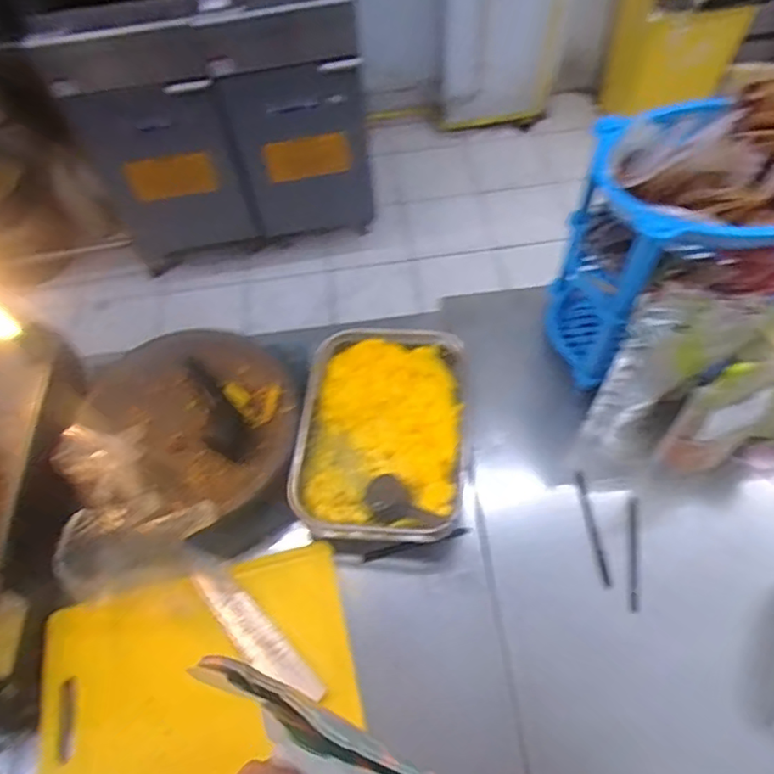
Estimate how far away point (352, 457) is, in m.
0.783
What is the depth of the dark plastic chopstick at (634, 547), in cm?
74.6
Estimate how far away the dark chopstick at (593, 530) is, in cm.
76.6
